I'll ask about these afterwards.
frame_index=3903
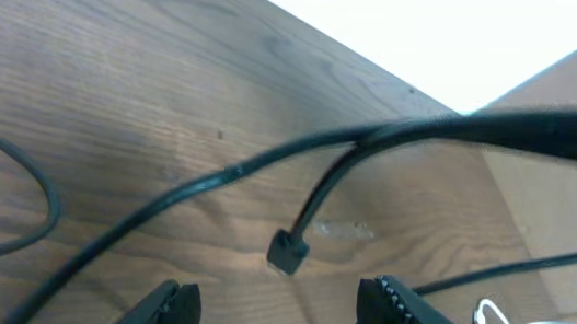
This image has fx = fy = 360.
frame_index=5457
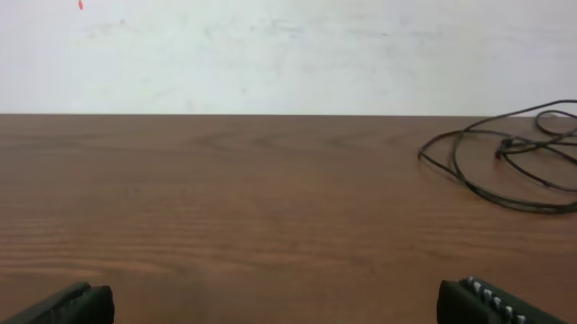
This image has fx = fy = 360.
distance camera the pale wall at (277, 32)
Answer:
548 mm
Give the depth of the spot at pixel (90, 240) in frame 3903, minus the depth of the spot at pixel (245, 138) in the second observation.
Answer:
-347 mm
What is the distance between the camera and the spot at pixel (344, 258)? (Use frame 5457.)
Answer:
334 mm
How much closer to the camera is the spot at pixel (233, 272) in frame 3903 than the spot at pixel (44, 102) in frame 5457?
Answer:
316 mm
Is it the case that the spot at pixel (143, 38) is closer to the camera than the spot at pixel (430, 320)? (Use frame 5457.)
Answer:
No
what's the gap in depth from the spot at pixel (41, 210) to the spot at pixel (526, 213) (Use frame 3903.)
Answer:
419 mm
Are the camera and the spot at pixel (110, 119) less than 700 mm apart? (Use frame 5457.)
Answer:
Yes
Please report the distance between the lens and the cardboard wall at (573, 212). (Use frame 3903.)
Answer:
550 mm
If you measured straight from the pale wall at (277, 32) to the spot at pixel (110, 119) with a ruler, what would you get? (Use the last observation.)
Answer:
298 mm
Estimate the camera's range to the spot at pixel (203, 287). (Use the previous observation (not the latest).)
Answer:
216 mm
